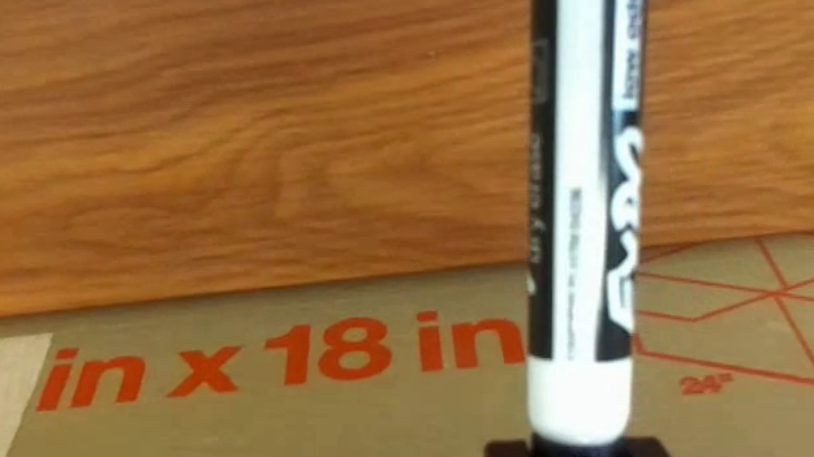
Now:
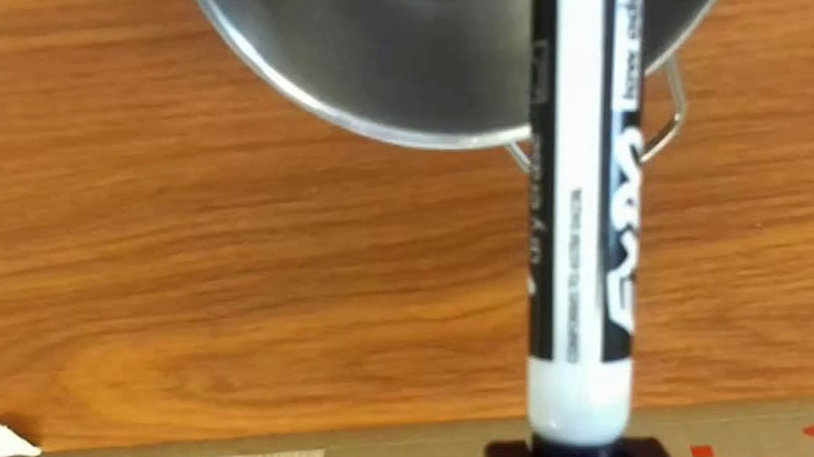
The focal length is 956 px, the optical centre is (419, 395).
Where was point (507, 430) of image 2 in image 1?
[234, 305]
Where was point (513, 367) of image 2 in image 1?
[226, 230]
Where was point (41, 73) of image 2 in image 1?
out of view
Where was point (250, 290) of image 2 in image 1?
out of view
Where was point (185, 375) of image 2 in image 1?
out of view
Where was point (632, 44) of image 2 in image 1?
moved
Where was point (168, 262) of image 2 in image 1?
out of view
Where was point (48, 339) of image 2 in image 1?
out of view
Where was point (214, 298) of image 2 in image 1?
out of view
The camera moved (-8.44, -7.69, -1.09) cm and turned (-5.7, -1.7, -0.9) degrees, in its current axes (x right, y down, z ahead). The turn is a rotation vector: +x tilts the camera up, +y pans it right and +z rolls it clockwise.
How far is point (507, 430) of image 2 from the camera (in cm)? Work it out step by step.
Match in image 1: (234, 305)
Lens distortion: small
With the camera's turn undone = (234, 305) rotated by (5.7, 1.7, 0.9) degrees = (263, 206)
Disparity in x = 263 - 507 = -244 px
Pixels from centre = 263 - 419 = -156 px
Depth = (focal length * move right - pixels from centre * move ahead) / disparity = (956 * (-8.44) - (-156) * (-1.09)) / (-244) = (-8068.64 - 170.04) / (-244) = -8238.68 / (-244) = 33.8 cm
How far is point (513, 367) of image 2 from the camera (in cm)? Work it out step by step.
Match in image 1: (226, 230)
Lens distortion: small
With the camera's turn undone = (226, 230) rotated by (5.7, 1.7, 0.9) degrees = (255, 128)
Disparity in x = 255 - 513 = -258 px
Pixels from centre = 255 - 419 = -164 px
Depth = (focal length * move right - pixels from centre * move ahead) / disparity = (956 * (-8.44) - (-164) * (-1.09)) / (-258) = (-8068.64 - 178.76) / (-258) = -8247.4 / (-258) = 32.0 cm
